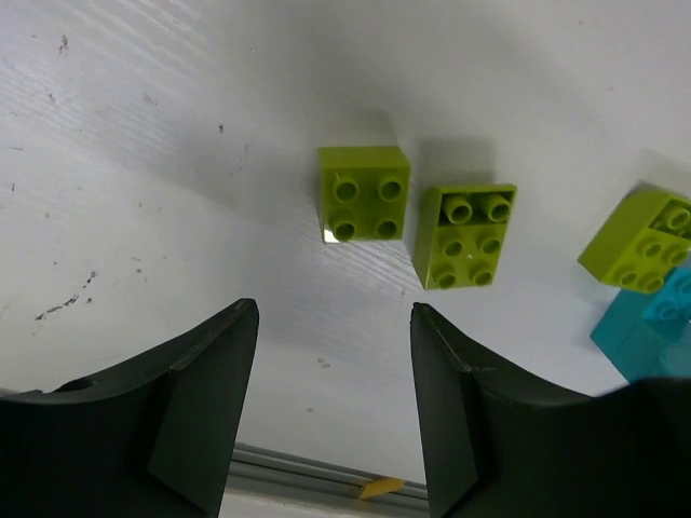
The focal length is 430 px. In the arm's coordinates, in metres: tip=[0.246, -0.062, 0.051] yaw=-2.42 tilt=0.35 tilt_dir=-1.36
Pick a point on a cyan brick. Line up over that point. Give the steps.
Cyan brick: at (648, 325)
Where the gripper would land: (315, 247)
Gap right in the image ≈ 0.164 m
Gap up in the image ≈ -0.046 m
Image right, in the arm's axes = (cos(yaw), sin(yaw)) = (cos(-2.42), sin(-2.42)) = (-0.751, -0.661)
Image up, in the arm's axes = (-sin(yaw), cos(yaw)) = (0.661, -0.751)
Move = gap right × image right + gap up × image up = 0.164 × (-0.751, -0.661) + (-0.046) × (0.661, -0.751) = (-0.154, -0.074) m
New position = tip + move = (0.246, -0.062) + (-0.154, -0.074) = (0.092, -0.136) m
Length of the move = √((-0.154)² + (-0.074)²) = 0.171 m
Lined up before the move (within 0.02 m)? 0.171 ≥ 0.02, so no
